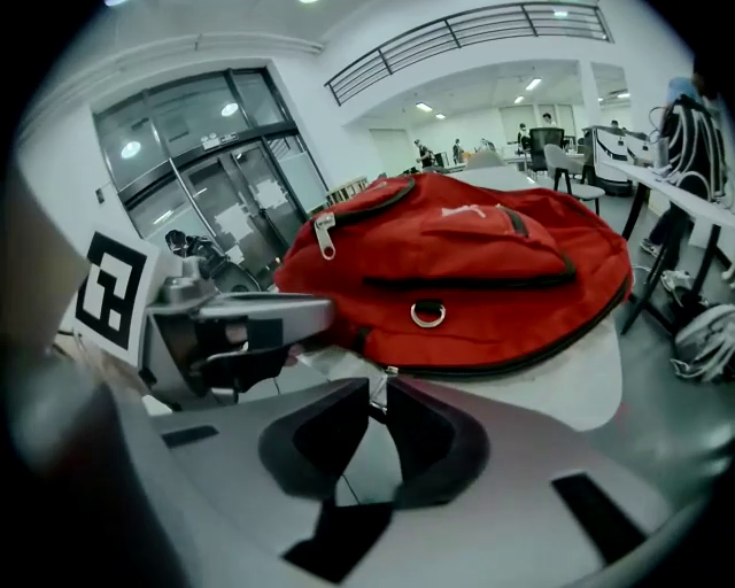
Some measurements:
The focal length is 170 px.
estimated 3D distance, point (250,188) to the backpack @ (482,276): 143.4 in
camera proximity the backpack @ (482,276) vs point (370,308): the backpack @ (482,276)
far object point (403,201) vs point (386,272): point (403,201)
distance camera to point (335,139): 127.5 in
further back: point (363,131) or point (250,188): point (363,131)
